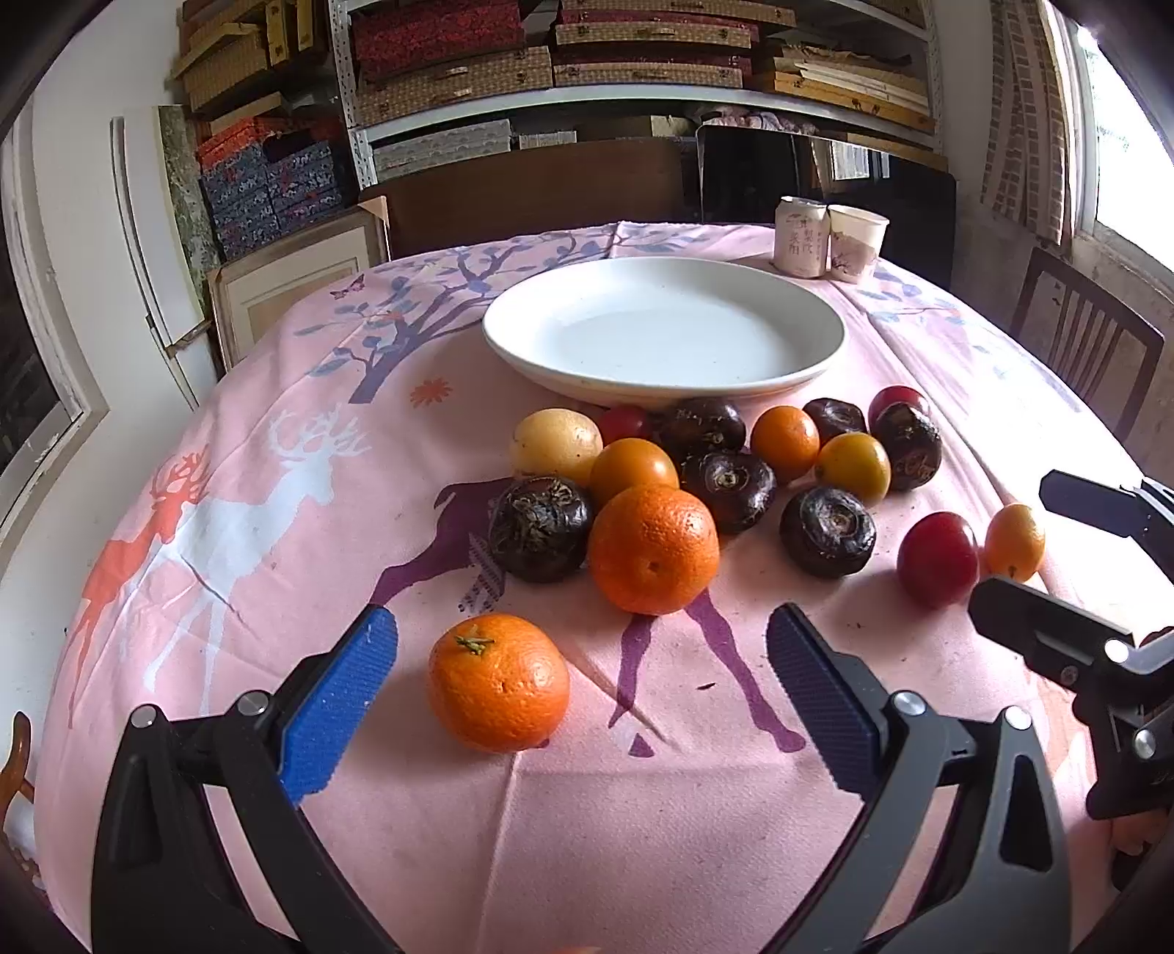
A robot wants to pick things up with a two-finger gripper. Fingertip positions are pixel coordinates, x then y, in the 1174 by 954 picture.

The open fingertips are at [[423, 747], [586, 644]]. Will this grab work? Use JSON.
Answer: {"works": true}

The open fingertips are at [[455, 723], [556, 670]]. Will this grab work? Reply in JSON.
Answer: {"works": false, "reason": "too_narrow"}

